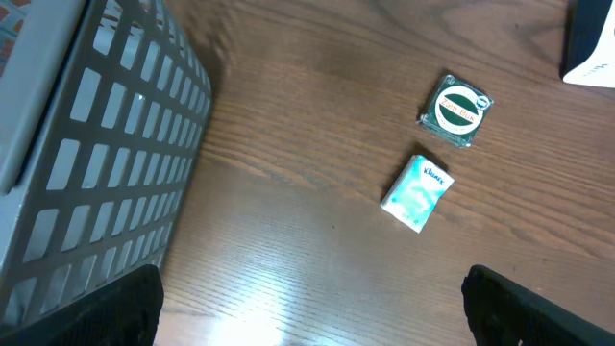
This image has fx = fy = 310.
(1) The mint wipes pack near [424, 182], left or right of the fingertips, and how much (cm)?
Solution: The horizontal offset in the image from the tool tip to the mint wipes pack near [424, 182] is 12.7 centimeters to the right.
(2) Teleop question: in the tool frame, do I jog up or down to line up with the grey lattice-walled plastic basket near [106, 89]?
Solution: To aim directly at the grey lattice-walled plastic basket near [106, 89], the end effector must shift, in its own frame, up.
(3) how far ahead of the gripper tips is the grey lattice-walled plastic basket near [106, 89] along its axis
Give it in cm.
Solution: The along-axis distance from the fingertips to the grey lattice-walled plastic basket near [106, 89] works out to 10.1 centimeters.
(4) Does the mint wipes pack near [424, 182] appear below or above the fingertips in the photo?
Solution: The mint wipes pack near [424, 182] appears above the fingertips in the photo.
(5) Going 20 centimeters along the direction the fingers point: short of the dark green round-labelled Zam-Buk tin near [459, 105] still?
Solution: Yes.
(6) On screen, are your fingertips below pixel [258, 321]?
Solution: No.
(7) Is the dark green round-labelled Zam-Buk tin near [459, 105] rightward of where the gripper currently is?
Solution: Yes.
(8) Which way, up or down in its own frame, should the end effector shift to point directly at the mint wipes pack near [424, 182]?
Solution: In the end effector's frame, pointing straight at the mint wipes pack near [424, 182] requires the gripper to move down.
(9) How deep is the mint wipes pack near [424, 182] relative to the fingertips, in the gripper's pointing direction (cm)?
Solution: Depth-wise, along the approach, the mint wipes pack near [424, 182] lies in front of the fingers by 23.8 centimeters.
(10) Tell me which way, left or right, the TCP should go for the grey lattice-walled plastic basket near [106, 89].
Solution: The grey lattice-walled plastic basket near [106, 89] lies to the gripper's left.
